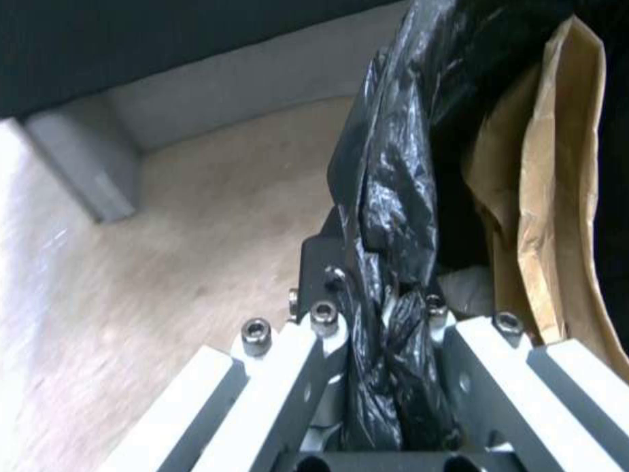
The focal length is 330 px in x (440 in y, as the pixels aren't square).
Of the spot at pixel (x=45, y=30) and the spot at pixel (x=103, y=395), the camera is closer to the spot at pixel (x=45, y=30).
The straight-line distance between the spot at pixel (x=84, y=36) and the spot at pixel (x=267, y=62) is 255mm.
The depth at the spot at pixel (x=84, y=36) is 332mm.
